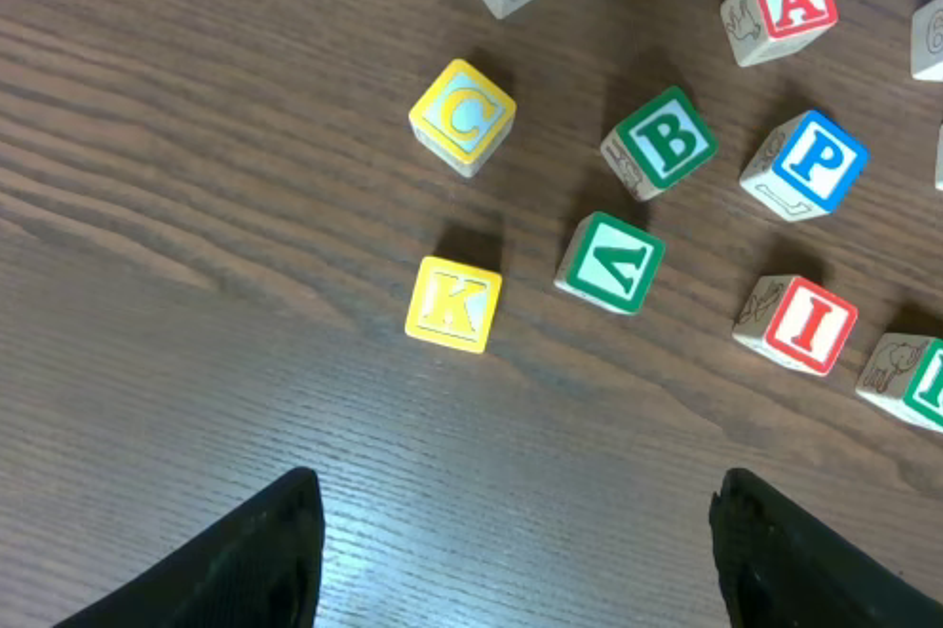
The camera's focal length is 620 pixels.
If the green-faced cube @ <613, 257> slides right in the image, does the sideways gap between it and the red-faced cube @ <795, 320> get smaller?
Yes.

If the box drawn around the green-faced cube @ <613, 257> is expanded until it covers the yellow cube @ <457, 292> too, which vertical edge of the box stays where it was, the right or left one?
Right.

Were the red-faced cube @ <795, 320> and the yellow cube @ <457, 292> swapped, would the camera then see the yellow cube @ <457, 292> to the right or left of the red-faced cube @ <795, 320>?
Right.

